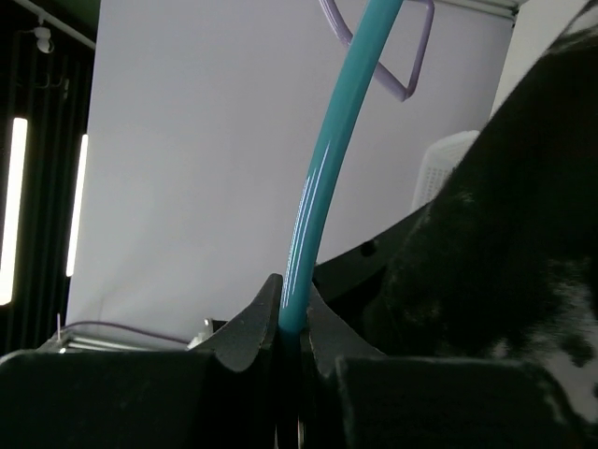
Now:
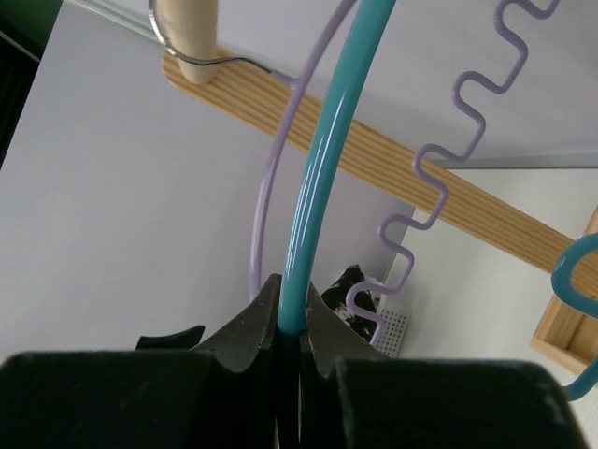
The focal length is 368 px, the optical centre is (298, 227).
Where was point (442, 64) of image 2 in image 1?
out of view
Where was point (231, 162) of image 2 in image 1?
[291, 54]
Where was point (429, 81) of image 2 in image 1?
out of view
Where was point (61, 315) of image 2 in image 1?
[163, 234]
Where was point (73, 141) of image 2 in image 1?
[143, 65]
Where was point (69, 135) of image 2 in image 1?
[138, 60]
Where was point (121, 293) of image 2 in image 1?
[210, 206]
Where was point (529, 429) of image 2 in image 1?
on the gripper
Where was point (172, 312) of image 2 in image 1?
[260, 220]
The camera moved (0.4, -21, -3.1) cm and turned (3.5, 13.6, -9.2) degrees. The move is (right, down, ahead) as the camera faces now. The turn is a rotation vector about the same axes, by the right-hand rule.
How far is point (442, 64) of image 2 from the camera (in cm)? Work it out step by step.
Match in image 1: out of view, so can't triangulate
Depth ~ 50.1 cm
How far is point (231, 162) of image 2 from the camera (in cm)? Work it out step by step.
Match in image 1: (291, 54)
Lens distortion: small
Corrected for the turn = (291, 54) rotated by (-3.5, -13.6, 9.2) degrees = (230, 71)
Disparity in y = 71 - 162 = -91 px
Pixels from centre = 71 - 227 = -156 px
Depth = (focal length * move down - pixels from centre * move ahead) / disparity = (368 * (-21) - (-156) * (-3.1)) / (-91) = (-7728 - 483.6) / (-91) = -8211.6 / (-91) = 90.2 cm
